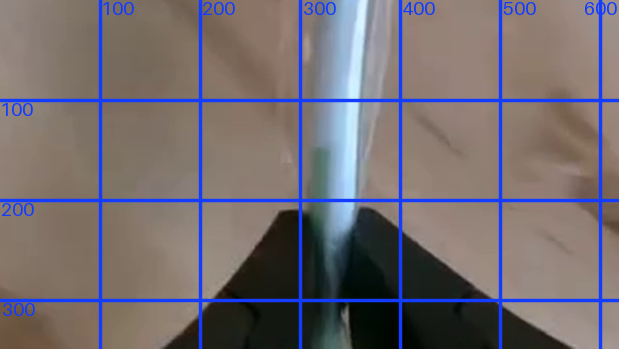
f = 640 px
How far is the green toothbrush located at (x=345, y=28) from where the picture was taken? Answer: I'd say 122 mm.
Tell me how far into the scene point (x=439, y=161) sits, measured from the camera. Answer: Around 134 mm.
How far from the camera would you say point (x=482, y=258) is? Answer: It's roughly 143 mm from the lens.
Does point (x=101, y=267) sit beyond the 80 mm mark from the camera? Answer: yes
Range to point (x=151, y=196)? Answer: It's about 127 mm away.
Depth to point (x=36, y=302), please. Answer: Somewhere near 131 mm.
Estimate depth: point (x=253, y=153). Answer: Point (x=253, y=153) sits about 127 mm away.
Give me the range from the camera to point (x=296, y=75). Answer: Depth: 123 mm.
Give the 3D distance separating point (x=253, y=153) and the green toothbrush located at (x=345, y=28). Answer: I'd say 31 mm.
